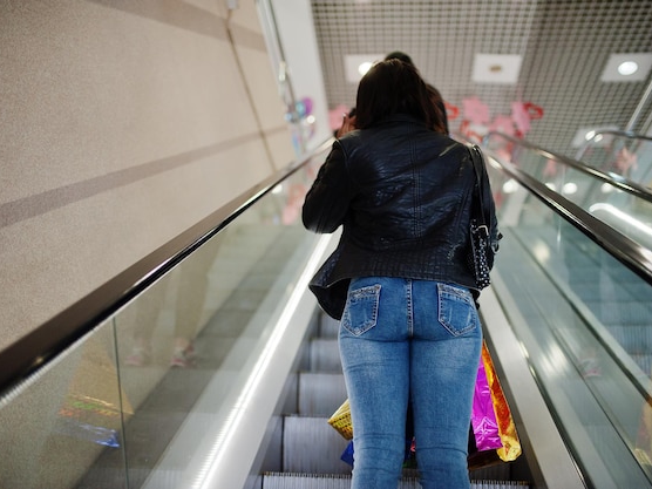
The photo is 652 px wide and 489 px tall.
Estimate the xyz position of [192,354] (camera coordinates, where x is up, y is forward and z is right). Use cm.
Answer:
(-50, 248, -60)

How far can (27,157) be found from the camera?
2.25 meters

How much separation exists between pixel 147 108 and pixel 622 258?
2.83 meters

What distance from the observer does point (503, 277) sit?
11.8ft

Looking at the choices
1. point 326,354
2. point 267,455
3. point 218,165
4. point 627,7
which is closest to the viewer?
point 267,455

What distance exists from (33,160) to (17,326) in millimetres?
704

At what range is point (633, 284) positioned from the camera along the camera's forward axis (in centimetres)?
178

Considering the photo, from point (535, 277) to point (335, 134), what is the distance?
1684 millimetres

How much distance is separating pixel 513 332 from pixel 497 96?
750 cm

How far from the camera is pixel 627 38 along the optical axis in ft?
26.2

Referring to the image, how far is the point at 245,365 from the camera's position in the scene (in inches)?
102

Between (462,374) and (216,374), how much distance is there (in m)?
1.31

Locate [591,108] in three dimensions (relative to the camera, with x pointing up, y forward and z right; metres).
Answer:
(2.30, 9.28, 4.48)

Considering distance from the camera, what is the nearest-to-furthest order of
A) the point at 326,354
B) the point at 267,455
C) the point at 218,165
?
the point at 267,455 → the point at 326,354 → the point at 218,165

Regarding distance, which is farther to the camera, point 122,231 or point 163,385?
point 122,231

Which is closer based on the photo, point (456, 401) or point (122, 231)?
point (456, 401)

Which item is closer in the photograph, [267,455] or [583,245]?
[267,455]

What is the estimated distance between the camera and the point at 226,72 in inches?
201

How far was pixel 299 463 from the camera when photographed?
2349 mm

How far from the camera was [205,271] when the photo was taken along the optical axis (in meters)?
2.54

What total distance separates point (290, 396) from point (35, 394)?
5.11 feet

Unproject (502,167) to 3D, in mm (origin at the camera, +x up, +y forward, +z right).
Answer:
(506, 3597, 1155)

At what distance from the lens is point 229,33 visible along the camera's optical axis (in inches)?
212
